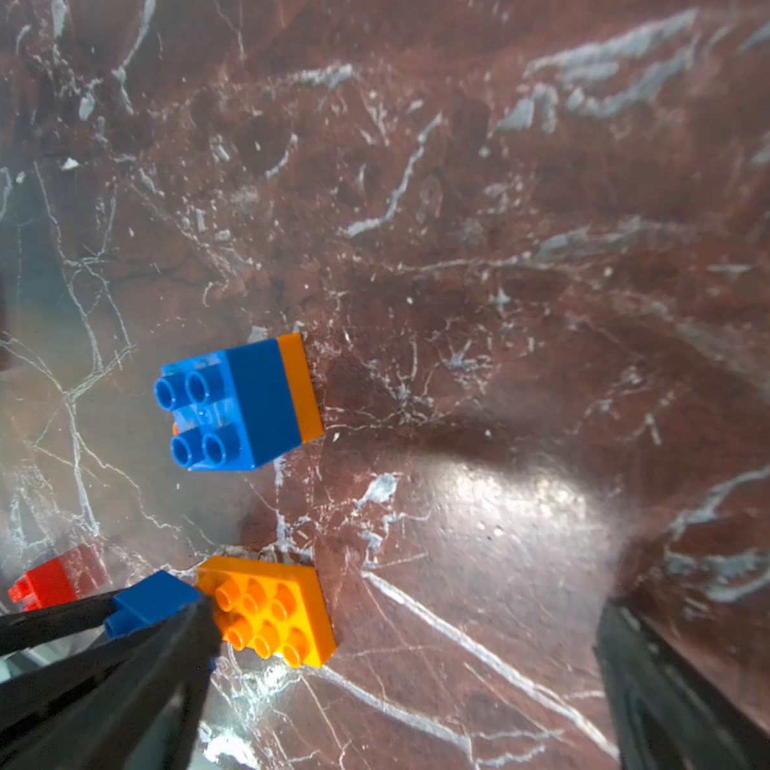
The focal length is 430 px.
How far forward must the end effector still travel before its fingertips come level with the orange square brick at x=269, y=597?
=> About 1.8 inches.
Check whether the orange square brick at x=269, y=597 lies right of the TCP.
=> No.
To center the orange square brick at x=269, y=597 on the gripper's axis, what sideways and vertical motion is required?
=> Left: 2.0 inches, down: 2.0 inches.
